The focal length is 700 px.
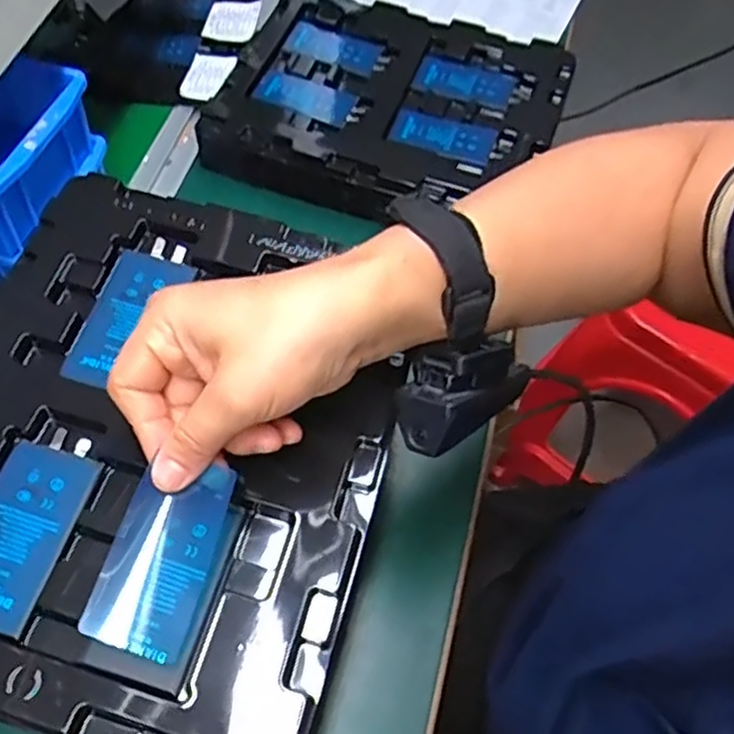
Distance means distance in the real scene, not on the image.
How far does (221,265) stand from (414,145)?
0.278 meters

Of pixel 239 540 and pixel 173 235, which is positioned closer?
pixel 239 540

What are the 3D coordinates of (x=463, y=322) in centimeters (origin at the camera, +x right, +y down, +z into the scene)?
(4.2, -1.9, 32.1)

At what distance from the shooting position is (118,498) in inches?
12.39

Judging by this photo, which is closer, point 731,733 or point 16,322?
point 731,733

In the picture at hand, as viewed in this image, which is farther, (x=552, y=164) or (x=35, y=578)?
(x=552, y=164)

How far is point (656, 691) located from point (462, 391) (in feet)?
0.448

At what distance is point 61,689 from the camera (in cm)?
26.0

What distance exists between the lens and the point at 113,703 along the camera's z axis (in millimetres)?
261

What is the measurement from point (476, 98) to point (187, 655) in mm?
526

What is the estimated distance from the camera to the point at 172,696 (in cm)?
26.8

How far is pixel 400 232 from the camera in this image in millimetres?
308

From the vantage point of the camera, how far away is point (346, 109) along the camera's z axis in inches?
24.18

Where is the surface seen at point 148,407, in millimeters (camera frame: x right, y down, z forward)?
(-94, 18, 293)

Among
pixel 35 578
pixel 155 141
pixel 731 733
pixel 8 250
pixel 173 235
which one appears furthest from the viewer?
pixel 155 141

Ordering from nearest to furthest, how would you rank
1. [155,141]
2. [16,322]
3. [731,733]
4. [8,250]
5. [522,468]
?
1. [731,733]
2. [16,322]
3. [8,250]
4. [155,141]
5. [522,468]

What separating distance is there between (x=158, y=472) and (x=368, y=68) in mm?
476

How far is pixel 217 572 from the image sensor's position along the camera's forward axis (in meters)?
0.299

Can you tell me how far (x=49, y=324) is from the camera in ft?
1.147

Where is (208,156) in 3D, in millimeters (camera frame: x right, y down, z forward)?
(-136, -178, 596)

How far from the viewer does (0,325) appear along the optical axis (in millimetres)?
343

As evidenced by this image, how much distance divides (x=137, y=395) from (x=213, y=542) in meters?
0.074

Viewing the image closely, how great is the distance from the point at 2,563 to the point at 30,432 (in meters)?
0.065
